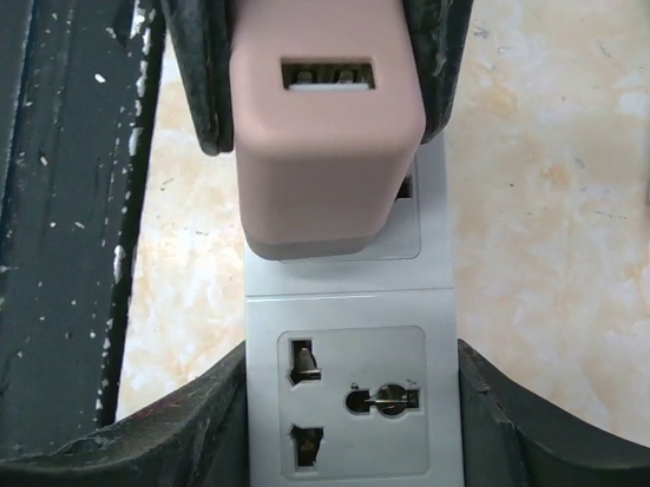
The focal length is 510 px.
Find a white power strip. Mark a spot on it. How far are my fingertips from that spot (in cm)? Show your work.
Where the fingertips would meet: at (360, 351), depth ≈ 14.9 cm
White power strip: at (350, 315), depth ≈ 11.6 cm
Forward = object depth - fingertip depth = 11.6 - 14.9 = -3.3 cm
Right of the fingertips ≈ -0.1 cm
Down from the fingertips ≈ -1.3 cm
Straight-line distance = sqrt(forward^2 + right^2 + down^2) = sqrt((-3.3)^2 + (-0.1)^2 + (-1.3)^2) = 3.5 cm
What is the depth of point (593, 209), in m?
0.254
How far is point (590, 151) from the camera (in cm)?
25.7
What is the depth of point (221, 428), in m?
0.097
